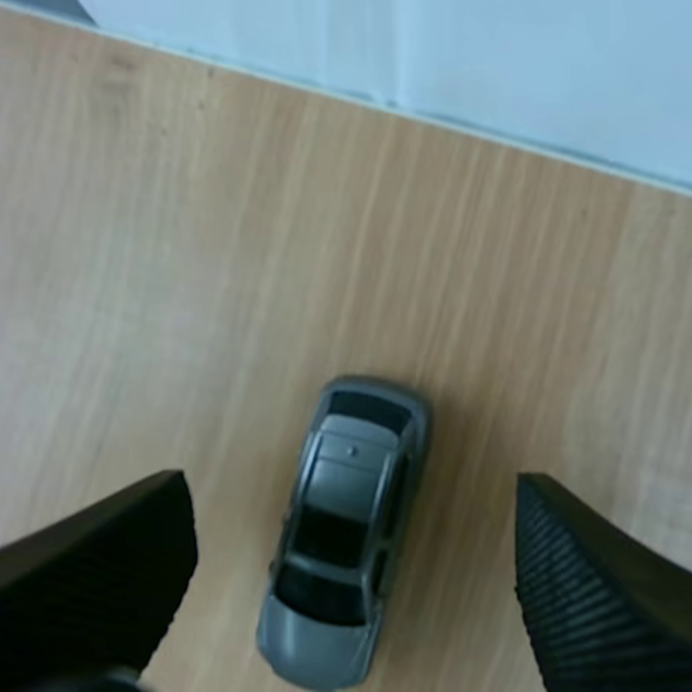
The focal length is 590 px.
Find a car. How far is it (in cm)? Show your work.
Location: (367, 439)
Opposite edges: (285, 518), (400, 549)
Apparent span = sqrt((400 - 285)^2 + (549 - 518)^2) = 119 px
Actual span ≈ 2.4 cm
Distance from the camera = focal length * actual span / apparent span = 590 * 2.4 / 119 = 11.9 cm
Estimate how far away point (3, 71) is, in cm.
14.8
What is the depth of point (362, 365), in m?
0.138
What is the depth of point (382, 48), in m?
0.126
